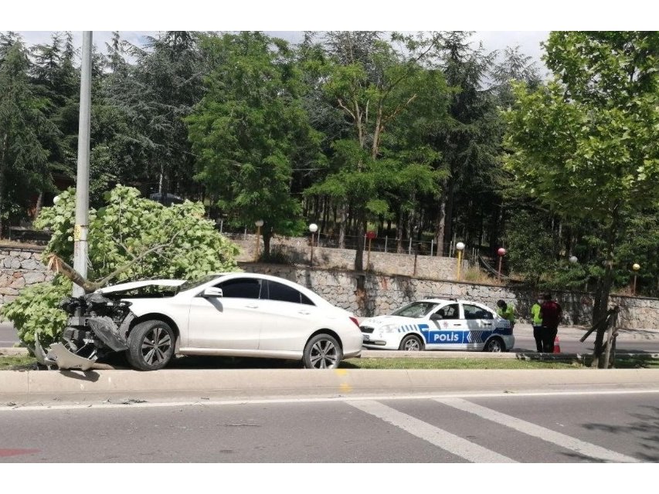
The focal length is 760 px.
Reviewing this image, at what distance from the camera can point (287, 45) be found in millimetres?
27070

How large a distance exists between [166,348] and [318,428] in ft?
8.48

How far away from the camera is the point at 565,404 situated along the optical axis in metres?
10.7

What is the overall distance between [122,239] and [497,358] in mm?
8466

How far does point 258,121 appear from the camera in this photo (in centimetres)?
2676

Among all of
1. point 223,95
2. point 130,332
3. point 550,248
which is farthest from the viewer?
point 550,248

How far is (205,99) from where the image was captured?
1114 inches

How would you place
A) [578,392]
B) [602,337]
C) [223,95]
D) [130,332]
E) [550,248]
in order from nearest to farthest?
[130,332], [578,392], [602,337], [223,95], [550,248]

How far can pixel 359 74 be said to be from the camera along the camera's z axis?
2665 centimetres

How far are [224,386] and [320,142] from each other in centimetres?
2067

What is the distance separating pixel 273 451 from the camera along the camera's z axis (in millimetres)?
7066

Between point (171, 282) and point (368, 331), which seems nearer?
point (171, 282)

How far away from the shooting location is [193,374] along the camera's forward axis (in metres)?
9.40

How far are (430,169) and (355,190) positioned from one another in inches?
131

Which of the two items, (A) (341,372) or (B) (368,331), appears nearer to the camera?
(A) (341,372)

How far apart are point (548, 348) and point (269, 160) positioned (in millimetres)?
12478

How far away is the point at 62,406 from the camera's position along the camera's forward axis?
27.3 ft

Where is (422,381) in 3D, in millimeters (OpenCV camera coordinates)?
(1336, 1947, 11037)

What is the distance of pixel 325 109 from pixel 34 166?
1192cm

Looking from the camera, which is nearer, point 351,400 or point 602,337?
point 351,400

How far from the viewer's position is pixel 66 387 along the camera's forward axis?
340 inches

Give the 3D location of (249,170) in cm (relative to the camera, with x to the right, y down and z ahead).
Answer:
(-288, -273, 2714)

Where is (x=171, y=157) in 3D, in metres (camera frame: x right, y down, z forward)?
(-6.96, -3.96, 33.10)
